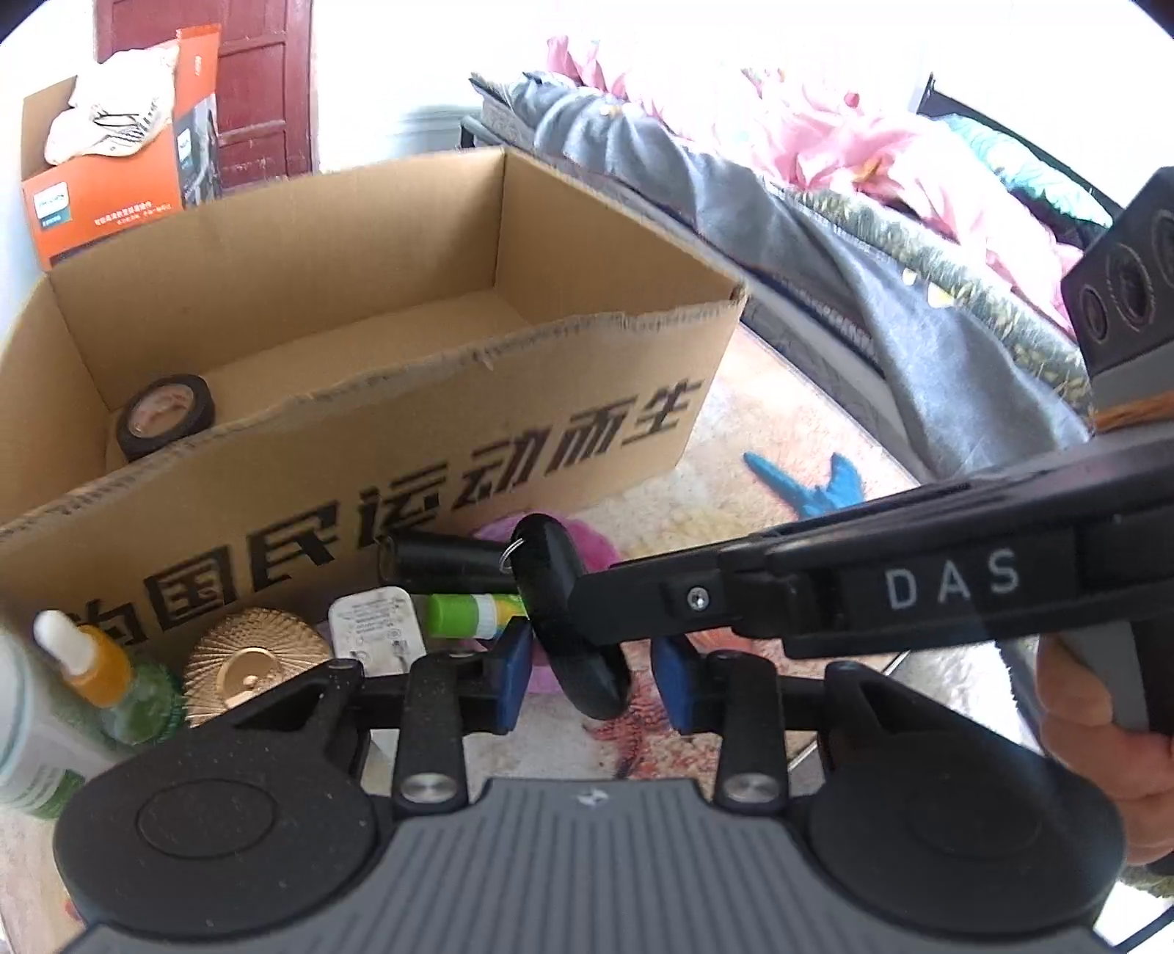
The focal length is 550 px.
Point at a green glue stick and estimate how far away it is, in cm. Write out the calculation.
Position in the image: (469, 613)
Endpoints: (472, 594), (472, 639)
Apparent size = 639 - 594 = 45 px
Real size ≈ 1.6 cm
Depth = focal length × real size / apparent size = 550 × 1.6 / 45 = 19.6 cm
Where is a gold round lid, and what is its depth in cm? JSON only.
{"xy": [249, 660], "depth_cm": 14.4}
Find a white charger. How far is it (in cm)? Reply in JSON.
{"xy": [366, 638], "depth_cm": 15.7}
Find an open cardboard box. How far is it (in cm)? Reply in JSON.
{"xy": [439, 470], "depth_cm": 18.0}
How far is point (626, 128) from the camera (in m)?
0.615
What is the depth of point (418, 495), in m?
0.184
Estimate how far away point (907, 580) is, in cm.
6.4
